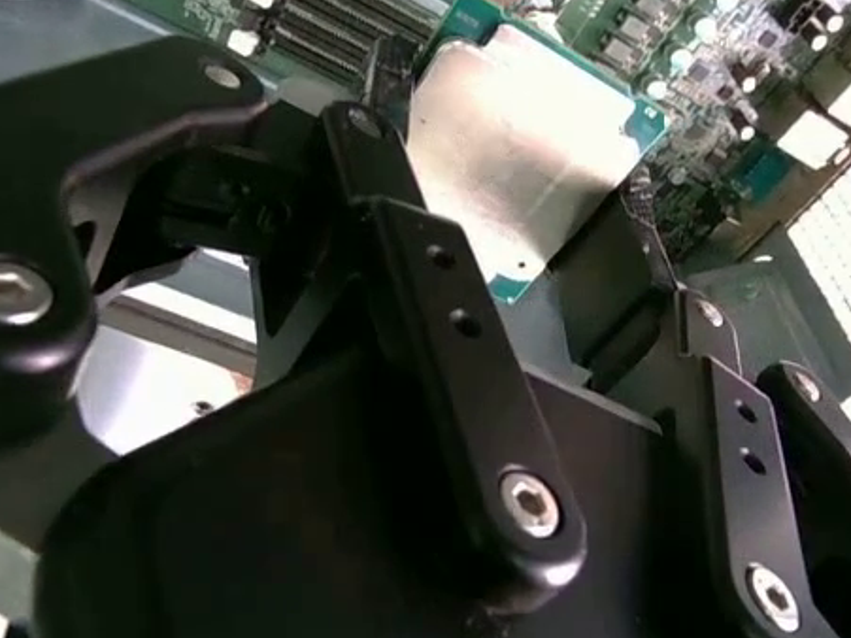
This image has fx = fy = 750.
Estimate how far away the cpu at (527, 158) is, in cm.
15.6
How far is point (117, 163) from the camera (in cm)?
8.5
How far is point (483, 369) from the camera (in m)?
0.08
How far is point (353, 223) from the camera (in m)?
0.10
